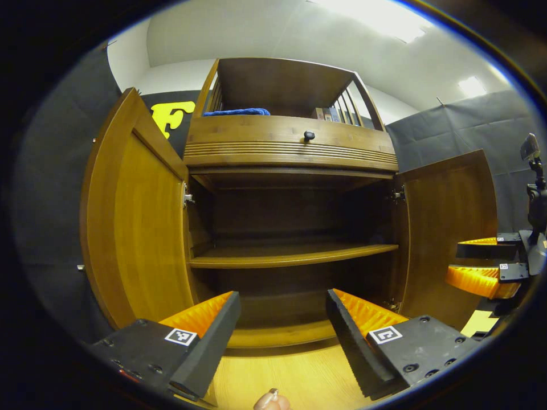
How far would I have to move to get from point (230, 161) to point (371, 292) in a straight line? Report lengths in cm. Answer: 66.1 cm
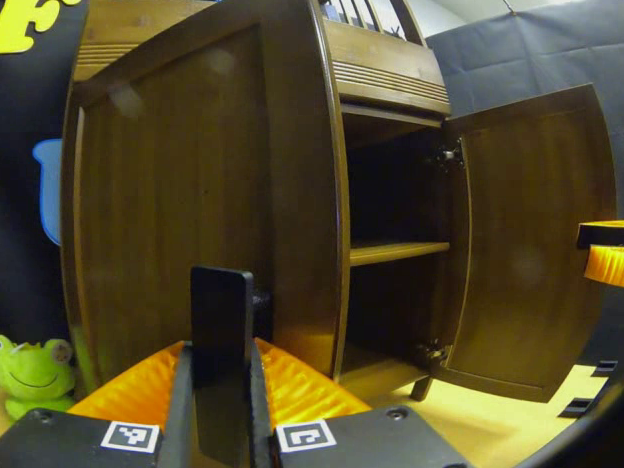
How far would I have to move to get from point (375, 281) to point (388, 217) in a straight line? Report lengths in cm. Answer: 16.4 cm
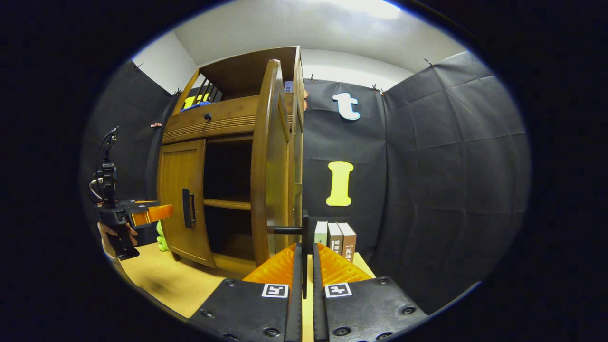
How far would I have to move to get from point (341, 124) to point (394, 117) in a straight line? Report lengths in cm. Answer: 40.6 cm
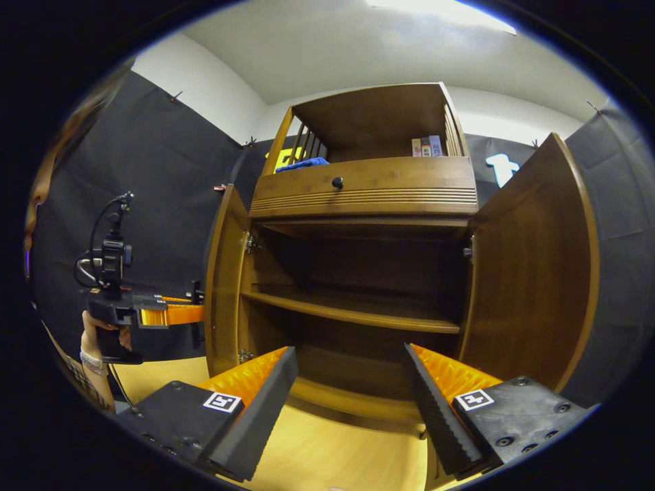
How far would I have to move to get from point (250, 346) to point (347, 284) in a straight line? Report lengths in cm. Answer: 42.1 cm
